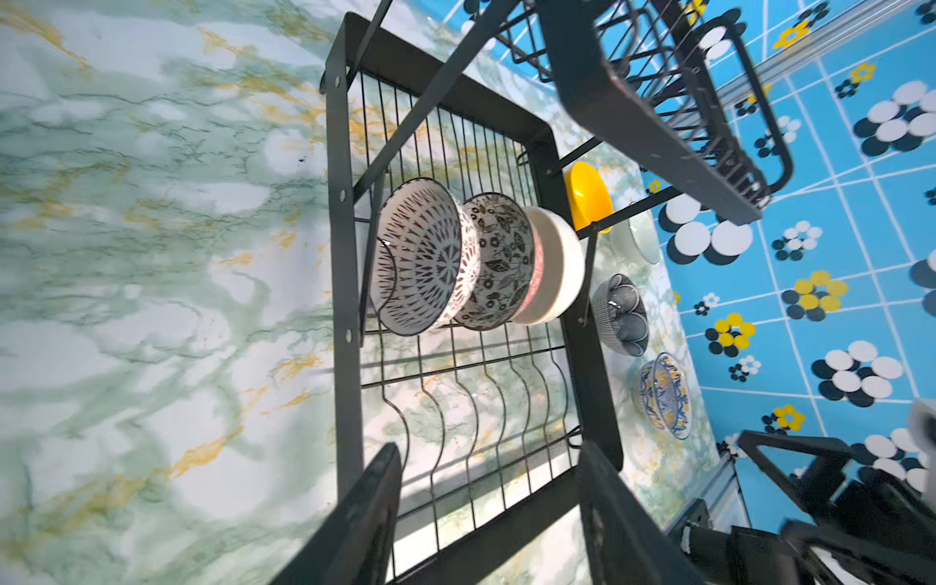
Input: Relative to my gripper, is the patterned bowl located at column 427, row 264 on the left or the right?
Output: Left.
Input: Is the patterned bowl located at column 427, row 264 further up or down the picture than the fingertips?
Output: Up.
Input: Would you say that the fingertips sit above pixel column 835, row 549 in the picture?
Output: Yes.
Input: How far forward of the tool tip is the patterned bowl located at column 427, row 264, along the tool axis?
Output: About 18.5 centimeters.
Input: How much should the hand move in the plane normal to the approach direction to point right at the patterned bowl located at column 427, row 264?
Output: Left: 4.6 centimeters, down: 2.7 centimeters.
